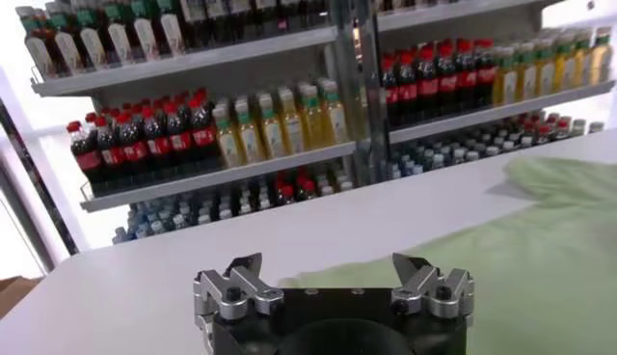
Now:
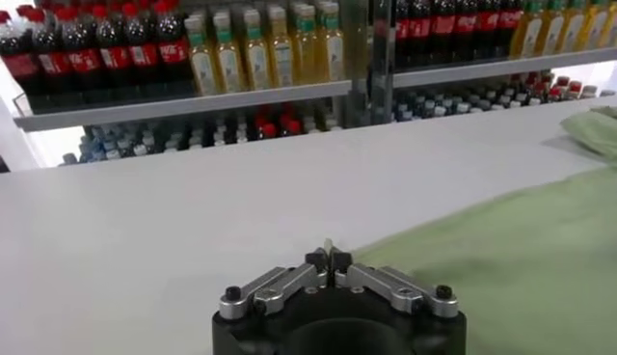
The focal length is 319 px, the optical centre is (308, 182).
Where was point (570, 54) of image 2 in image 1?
[549, 96]
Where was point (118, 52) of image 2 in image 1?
[161, 141]
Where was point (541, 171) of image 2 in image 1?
[491, 207]
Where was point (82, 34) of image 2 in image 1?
[133, 130]
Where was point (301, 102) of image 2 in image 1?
[314, 164]
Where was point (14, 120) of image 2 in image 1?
[80, 203]
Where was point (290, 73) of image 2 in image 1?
[301, 142]
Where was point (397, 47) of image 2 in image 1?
[390, 110]
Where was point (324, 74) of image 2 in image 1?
[330, 139]
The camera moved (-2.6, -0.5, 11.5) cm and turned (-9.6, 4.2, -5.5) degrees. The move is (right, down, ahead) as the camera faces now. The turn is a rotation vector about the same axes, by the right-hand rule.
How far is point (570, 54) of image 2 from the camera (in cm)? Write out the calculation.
In image 1: (549, 96)
Lens distortion: small
With the camera's turn undone = (549, 96) rotated by (9.6, -4.2, 5.5) degrees = (535, 65)
Disparity in x = 535 - 570 = -35 px
Pixels from centre = 535 - 308 = 227 px
Depth = (focal length * move right - pixels from centre * move ahead) / disparity = (319 * (-2.6) - 227 * 11.5) / (-35) = (-829.4 - 2610.5) / (-35) = -3439.9 / (-35) = 98.3 cm
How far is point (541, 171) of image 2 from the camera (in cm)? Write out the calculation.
In image 1: (491, 207)
Lens distortion: small
With the camera's turn undone = (491, 207) rotated by (9.6, -4.2, 5.5) degrees = (460, 169)
Disparity in x = 460 - 541 = -81 px
Pixels from centre = 460 - 308 = 152 px
Depth = (focal length * move right - pixels from centre * move ahead) / disparity = (319 * (-2.6) - 152 * 11.5) / (-81) = (-829.4 - 1748) / (-81) = -2577.4 / (-81) = 31.8 cm
